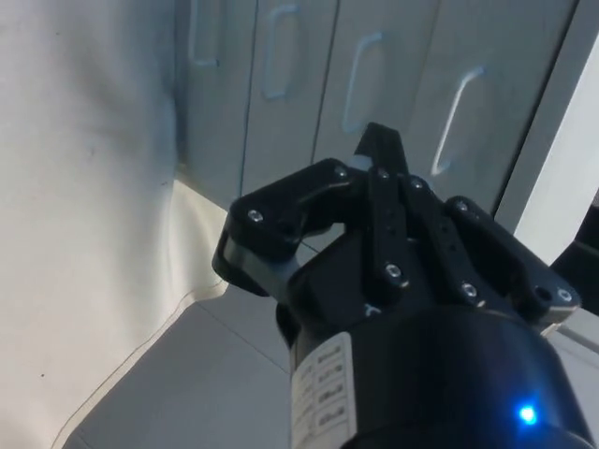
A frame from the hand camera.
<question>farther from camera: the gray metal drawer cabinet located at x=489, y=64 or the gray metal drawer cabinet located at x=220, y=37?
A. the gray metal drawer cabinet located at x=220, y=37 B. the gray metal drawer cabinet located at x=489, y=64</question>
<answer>A</answer>
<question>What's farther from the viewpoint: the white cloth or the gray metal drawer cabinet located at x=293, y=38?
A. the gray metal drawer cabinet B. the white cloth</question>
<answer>B</answer>
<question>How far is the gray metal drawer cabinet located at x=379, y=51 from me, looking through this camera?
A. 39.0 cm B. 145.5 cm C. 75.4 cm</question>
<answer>A</answer>
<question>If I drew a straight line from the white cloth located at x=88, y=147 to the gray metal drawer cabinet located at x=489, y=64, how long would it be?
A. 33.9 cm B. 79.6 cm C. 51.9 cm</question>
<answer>A</answer>
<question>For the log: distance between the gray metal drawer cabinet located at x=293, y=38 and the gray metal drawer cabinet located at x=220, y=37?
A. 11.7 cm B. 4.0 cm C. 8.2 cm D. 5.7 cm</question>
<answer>C</answer>
